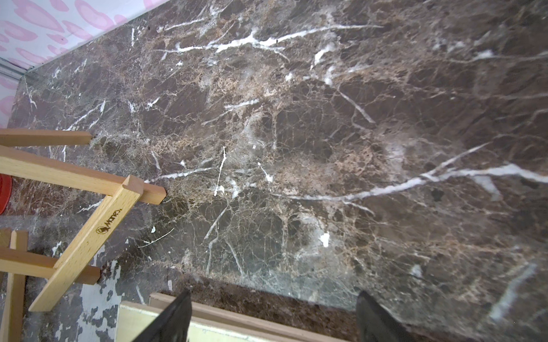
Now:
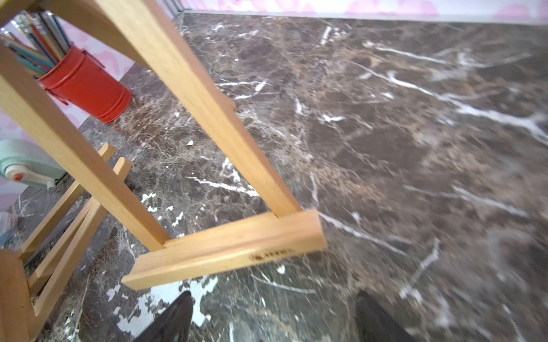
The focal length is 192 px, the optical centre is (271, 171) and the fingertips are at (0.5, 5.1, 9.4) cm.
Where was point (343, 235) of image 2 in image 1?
[179, 180]
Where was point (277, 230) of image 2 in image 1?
[110, 203]
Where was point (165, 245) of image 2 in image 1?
[55, 266]
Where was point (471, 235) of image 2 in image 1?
[237, 132]
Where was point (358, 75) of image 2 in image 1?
[160, 58]
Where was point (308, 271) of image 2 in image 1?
[167, 218]
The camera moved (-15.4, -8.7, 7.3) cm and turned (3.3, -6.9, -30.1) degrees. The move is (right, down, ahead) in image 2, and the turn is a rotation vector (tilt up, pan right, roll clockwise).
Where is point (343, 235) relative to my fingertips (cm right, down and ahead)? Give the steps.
Same point in image 1: (179, 180)
Lens distortion: small
Corrected for the turn = (179, 180) rotated by (-3.3, 6.9, 30.1) degrees = (210, 151)
Parallax in x = 210 − 343 = -133 px
Pixels from centre = 210 − 271 = -61 px
Depth = (focal length × move right − pixels from centre × move ahead) ÷ parallax = (192 × (-15.4) − (-61) × 7.3) ÷ (-133) = (-2956.8 − (-445.3)) ÷ (-133) = -2511.5 ÷ (-133) = 18.9 cm
Right of the camera ≈ 7.1 cm
Down from the camera ≈ 5.9 cm
Offset = (right, down, depth) − fingertips = (7.1, 5.9, 18.9) − (0.5, 5.1, 9.4) = (6.6, 0.8, 9.5) cm
Is that point where the fingertips would close? no
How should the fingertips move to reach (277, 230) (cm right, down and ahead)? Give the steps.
Same point in image 1: (110, 203)
Lens distortion: small
Corrected for the turn = (110, 203) rotated by (-3.3, 6.9, 30.1) degrees = (148, 138)
Parallax in x = 148 − 277 = -129 px
Pixels from centre = 148 − 271 = -123 px
Depth = (focal length × move right − pixels from centre × move ahead) ÷ parallax = (192 × (-15.4) − (-123) × 7.3) ÷ (-129) = (-2956.8 − (-897.9)) ÷ (-129) = -2058.9 ÷ (-129) = 16.0 cm
Right of the camera ≈ 0.5 cm
Down from the camera ≈ 4.6 cm
Offset = (right, down, depth) − fingertips = (0.5, 4.6, 16.0) − (0.5, 5.1, 9.4) = (0.0, -0.5, 6.6) cm
Is that point where the fingertips would close? no
